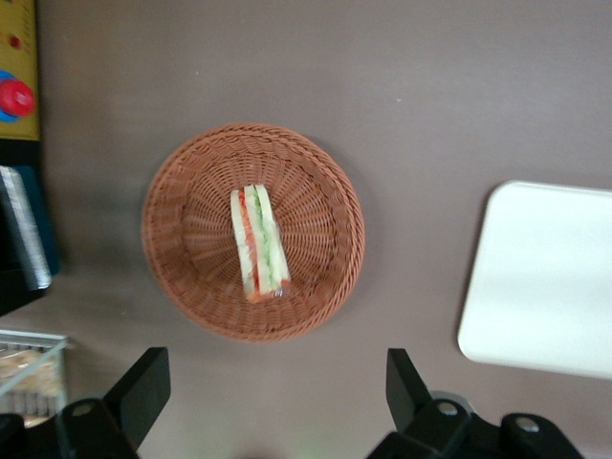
> Along the viewing direction, how far away is pixel (x=336, y=351)?
570 mm.
> How far off is pixel (x=486, y=225) from whoever took this picture?
503 mm.
> Tell me the distance from the camera to pixel (x=313, y=93).
483 mm.
